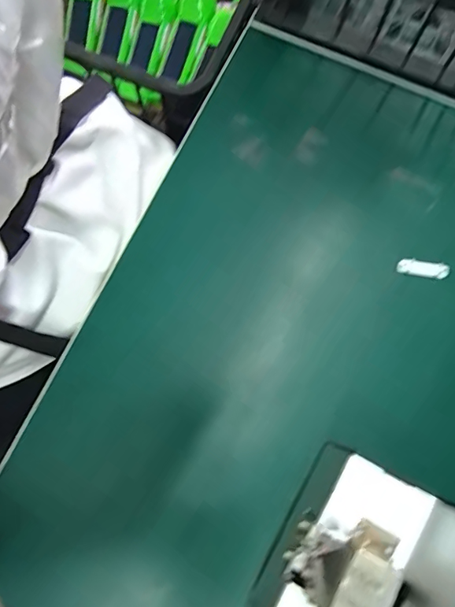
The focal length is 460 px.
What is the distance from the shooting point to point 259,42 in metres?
0.44

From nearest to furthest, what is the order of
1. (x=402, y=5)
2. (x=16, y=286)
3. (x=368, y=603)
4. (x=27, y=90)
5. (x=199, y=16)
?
(x=368, y=603) < (x=27, y=90) < (x=16, y=286) < (x=402, y=5) < (x=199, y=16)

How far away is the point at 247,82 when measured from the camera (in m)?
0.43

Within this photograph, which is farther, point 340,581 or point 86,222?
point 86,222

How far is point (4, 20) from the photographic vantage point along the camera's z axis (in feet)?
0.79

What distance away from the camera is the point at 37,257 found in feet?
1.28

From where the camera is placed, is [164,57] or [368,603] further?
[164,57]

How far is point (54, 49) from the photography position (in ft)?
1.03

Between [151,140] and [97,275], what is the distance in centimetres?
17.7

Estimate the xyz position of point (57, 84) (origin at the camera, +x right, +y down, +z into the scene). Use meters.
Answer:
(-0.124, -0.158, 0.330)

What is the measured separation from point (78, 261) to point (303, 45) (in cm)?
28.7

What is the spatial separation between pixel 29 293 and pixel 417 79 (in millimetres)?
385

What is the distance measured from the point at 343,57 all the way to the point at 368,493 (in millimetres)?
367

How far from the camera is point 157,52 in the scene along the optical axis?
0.64 metres

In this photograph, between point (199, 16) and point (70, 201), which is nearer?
point (70, 201)

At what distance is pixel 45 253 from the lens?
39.4cm

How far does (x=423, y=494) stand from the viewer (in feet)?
0.89

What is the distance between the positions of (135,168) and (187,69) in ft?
0.79

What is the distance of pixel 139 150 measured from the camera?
0.48 metres

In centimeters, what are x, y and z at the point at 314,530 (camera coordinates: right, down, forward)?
(5.2, 13.6, 27.5)

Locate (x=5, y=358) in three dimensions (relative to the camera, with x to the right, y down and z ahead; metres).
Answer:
(-0.209, 0.052, 0.417)

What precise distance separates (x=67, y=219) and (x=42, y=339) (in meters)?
0.11

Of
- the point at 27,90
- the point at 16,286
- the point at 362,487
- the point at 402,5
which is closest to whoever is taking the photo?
the point at 362,487
